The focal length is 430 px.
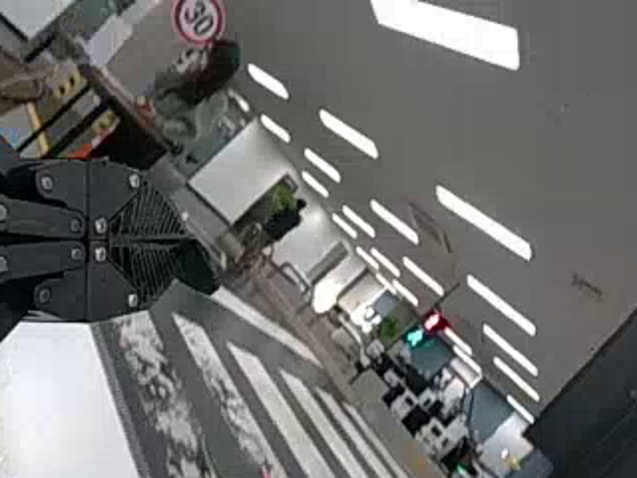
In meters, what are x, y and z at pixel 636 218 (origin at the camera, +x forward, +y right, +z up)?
(2.659, 1.979, 0.130)

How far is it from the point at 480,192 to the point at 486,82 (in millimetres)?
1347

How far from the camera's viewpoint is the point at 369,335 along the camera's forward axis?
25.884 ft

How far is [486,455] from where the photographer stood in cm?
701.0

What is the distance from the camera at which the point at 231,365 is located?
11.881 ft

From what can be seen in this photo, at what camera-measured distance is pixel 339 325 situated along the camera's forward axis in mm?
8067

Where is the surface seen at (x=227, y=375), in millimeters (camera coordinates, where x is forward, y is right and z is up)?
(3344, -700, -1056)

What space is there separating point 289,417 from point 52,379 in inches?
139.05

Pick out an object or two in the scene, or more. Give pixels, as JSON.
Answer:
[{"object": "round red-rimmed sign", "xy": [198, 18]}]

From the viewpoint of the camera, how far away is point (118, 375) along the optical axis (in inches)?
83.99

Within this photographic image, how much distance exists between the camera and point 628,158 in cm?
237.1

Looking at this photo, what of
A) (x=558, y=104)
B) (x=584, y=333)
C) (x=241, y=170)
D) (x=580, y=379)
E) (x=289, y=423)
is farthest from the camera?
(x=241, y=170)

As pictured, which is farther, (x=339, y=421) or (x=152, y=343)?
(x=339, y=421)

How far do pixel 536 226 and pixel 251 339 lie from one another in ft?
10.060

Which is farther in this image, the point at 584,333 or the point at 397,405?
the point at 397,405

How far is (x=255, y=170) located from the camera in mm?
9650

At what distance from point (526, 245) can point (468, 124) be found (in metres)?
1.403

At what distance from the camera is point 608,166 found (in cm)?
253.7
